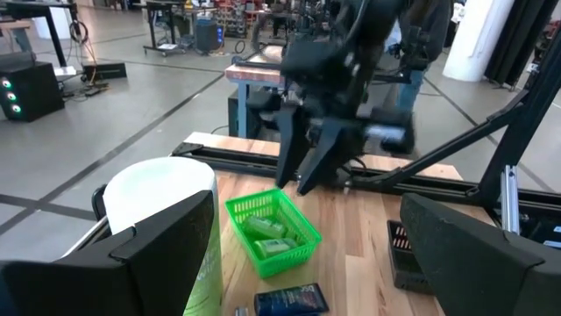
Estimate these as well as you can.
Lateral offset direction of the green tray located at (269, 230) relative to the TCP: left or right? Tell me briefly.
left
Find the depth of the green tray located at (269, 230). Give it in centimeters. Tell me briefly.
Looks like 50.0 centimetres.
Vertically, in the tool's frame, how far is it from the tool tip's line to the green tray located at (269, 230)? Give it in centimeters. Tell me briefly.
Approximately 23.0 centimetres down.
